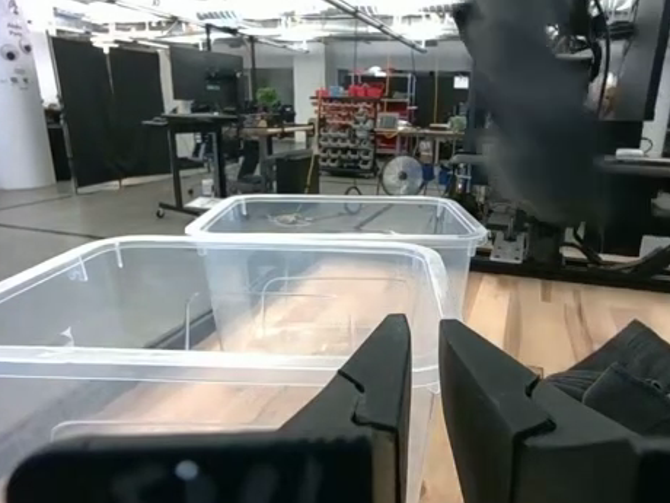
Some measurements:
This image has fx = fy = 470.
Input: What's the depth to pixel (292, 267)?
Output: 37.8 centimetres
Input: What's the depth to pixel (644, 188)?
Output: 97.6 centimetres
Input: What's the depth to pixel (568, 427)?
Output: 5.7 centimetres
Input: What's the depth to pixel (634, 182)?
Output: 98.1 centimetres
